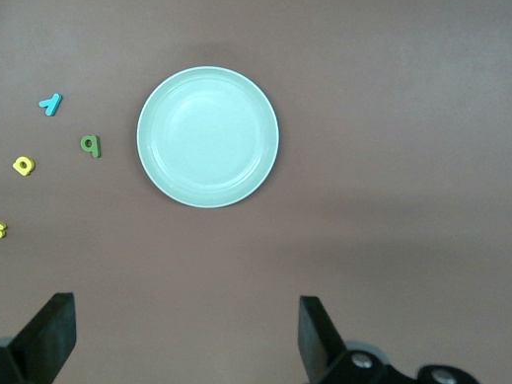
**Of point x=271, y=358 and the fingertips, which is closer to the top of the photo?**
The fingertips are nearer the top of the photo than point x=271, y=358.

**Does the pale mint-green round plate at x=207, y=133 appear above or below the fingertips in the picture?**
In the picture, the pale mint-green round plate at x=207, y=133 is above the fingertips.

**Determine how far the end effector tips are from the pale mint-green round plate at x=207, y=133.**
0.407 m, roughly.

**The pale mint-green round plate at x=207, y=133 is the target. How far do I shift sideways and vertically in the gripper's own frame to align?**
It's 0.003 m right and 0.060 m up.

